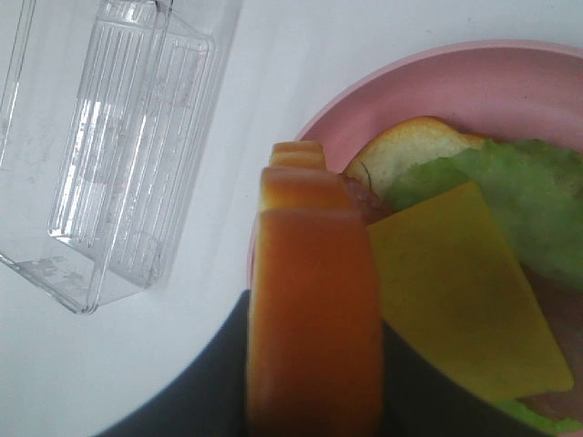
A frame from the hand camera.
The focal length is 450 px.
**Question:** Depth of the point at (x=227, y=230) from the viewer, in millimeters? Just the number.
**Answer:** 278

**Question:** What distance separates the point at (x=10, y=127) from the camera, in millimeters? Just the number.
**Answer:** 404

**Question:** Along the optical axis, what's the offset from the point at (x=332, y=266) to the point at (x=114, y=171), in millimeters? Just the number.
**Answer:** 262

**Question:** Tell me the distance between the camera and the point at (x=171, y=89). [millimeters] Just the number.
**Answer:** 301

